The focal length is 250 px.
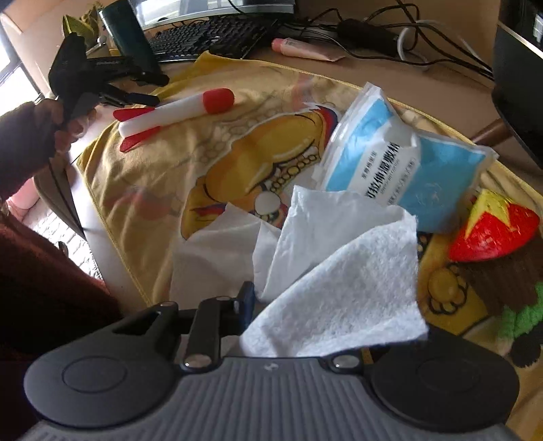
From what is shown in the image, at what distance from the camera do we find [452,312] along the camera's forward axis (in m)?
0.132

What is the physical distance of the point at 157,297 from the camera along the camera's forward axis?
17.8cm

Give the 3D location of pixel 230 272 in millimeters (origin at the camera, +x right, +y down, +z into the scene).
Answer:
(-30, 33, 177)

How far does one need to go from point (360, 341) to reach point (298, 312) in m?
0.021

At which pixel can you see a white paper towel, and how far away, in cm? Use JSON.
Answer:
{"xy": [339, 278], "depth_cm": 7.1}

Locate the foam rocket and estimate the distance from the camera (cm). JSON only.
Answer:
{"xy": [176, 110], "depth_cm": 28.2}

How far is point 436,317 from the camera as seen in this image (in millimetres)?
134

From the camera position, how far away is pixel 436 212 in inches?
5.64

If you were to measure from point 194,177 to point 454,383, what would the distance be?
9.71 inches

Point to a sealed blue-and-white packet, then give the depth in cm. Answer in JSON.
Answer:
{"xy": [397, 163], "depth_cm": 13.1}

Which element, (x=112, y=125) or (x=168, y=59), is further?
(x=168, y=59)

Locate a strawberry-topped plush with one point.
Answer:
[495, 237]

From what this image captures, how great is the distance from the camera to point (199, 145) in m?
0.262

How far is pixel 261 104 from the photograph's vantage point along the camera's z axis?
0.922ft

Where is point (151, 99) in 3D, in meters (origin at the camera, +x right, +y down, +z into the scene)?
(-0.173, -0.182, 0.299)

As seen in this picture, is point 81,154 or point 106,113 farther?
point 106,113

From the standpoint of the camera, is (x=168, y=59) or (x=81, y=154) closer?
(x=81, y=154)

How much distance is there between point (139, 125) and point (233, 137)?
0.474 feet

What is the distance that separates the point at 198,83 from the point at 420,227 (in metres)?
0.379

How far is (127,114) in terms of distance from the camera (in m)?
0.284

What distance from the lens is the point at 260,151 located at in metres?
0.238
